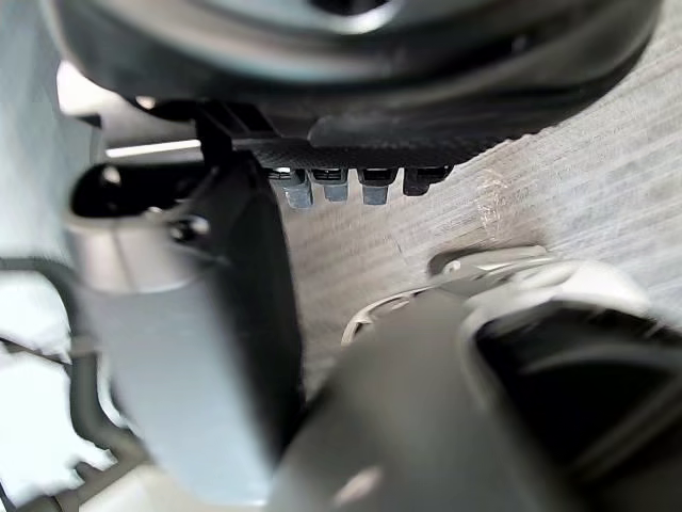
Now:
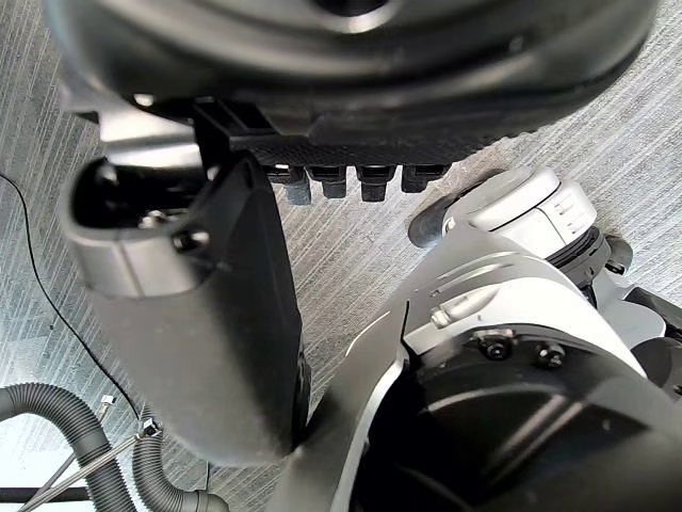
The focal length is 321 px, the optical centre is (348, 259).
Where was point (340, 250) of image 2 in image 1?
[368, 248]
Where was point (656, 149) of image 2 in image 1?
out of view
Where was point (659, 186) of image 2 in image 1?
out of view
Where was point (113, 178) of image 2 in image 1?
on the gripper
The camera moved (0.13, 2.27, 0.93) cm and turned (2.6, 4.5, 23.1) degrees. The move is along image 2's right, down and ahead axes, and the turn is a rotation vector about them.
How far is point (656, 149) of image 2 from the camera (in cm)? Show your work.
Same point in image 1: out of view, so can't triangulate
Depth by eye ≈ 49.5 cm
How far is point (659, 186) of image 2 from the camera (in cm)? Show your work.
Same point in image 1: out of view, so can't triangulate
Depth by eye ≈ 50.8 cm
